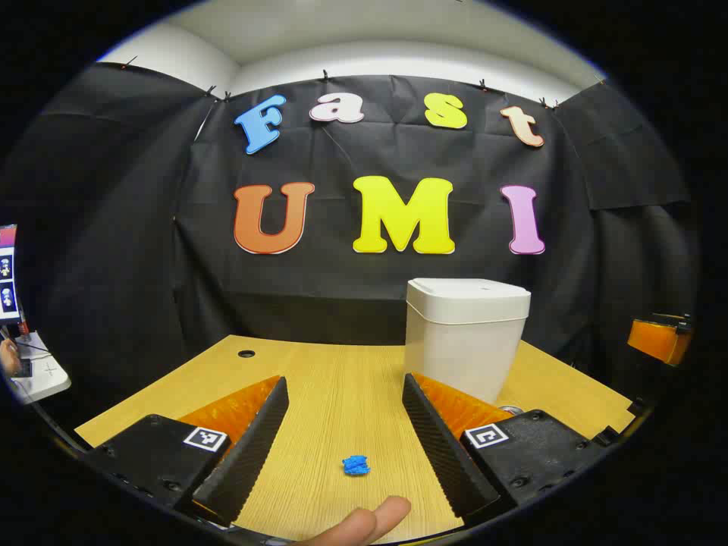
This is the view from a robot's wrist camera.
Locate a white desktop bin with one point.
(x=466, y=345)
Camera-to-pixel (x=246, y=246) range?
Somewhere near 69.4 centimetres.
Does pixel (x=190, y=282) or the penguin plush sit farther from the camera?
I can't find the penguin plush in this picture.
Which object lies further away from the lens, pixel (x=255, y=180) or the wooden desk located at (x=321, y=379)?
Pixel (x=255, y=180) is the more distant one.
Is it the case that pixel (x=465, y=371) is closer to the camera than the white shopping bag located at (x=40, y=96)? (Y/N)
I can't see the white shopping bag here.
What's the z-distance of pixel (x=473, y=181) from the camera?
About 72.7 centimetres.
